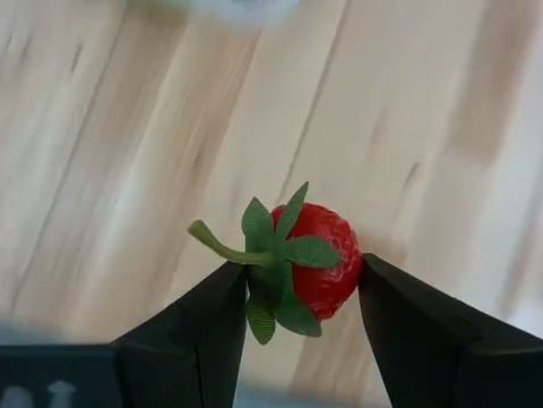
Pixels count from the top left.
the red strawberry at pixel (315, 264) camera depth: 0.090 metres
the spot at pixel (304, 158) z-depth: 0.222 metres
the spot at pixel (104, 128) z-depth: 0.205 metres
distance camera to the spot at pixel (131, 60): 0.208 metres
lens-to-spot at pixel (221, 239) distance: 0.214 metres
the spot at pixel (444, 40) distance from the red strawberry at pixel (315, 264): 0.215 metres
